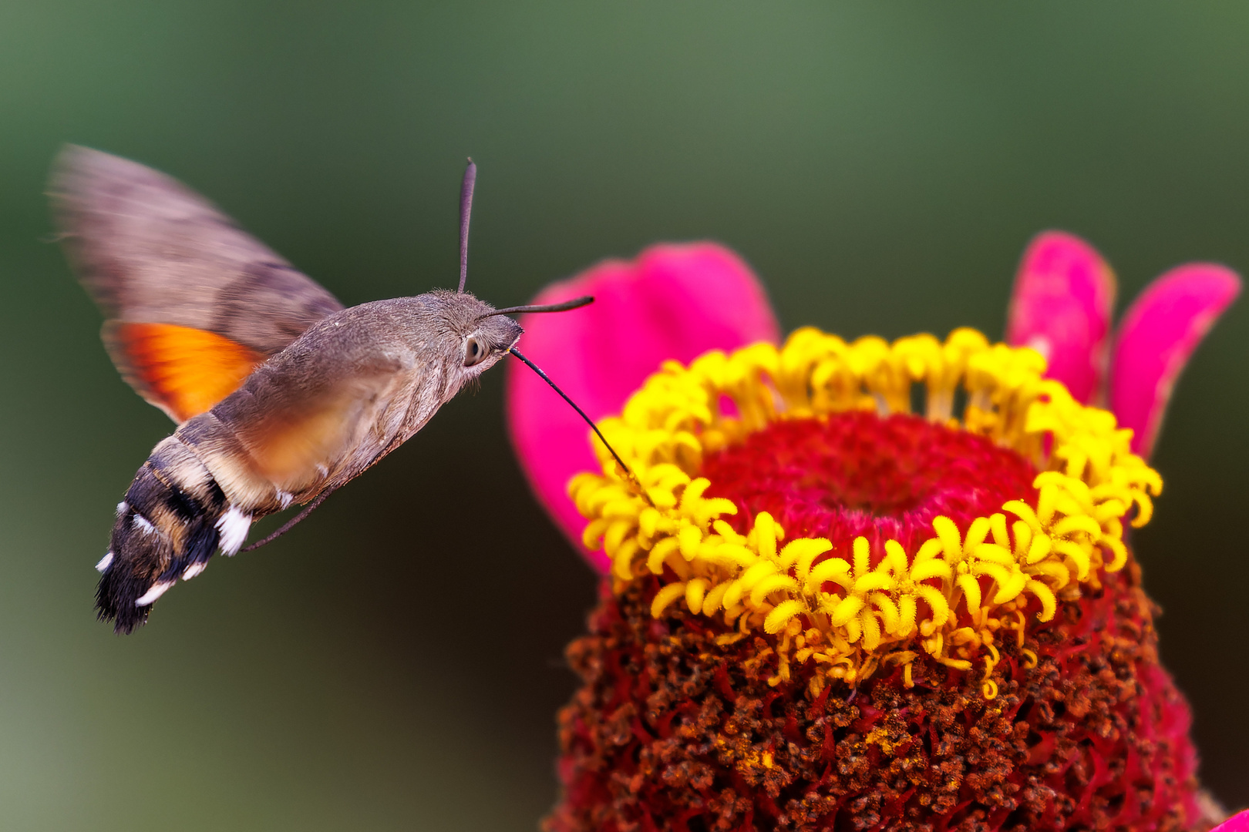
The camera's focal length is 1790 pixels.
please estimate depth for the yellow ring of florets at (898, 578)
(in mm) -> 104 millimeters
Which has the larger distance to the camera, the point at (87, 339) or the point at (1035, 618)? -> The point at (87, 339)
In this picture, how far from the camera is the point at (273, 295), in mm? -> 117 millimeters
